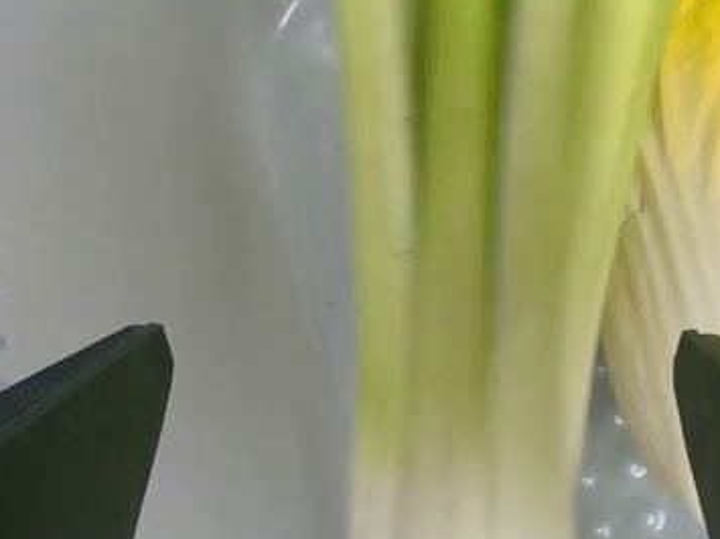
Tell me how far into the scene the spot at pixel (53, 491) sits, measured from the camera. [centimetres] about 10.9 centimetres
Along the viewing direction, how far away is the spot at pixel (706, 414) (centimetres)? about 13.0 centimetres
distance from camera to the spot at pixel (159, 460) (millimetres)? about 247 millimetres
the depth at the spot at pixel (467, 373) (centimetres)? about 20.3 centimetres
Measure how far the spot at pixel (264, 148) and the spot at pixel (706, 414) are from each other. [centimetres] about 21.8 centimetres
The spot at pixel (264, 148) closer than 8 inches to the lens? no
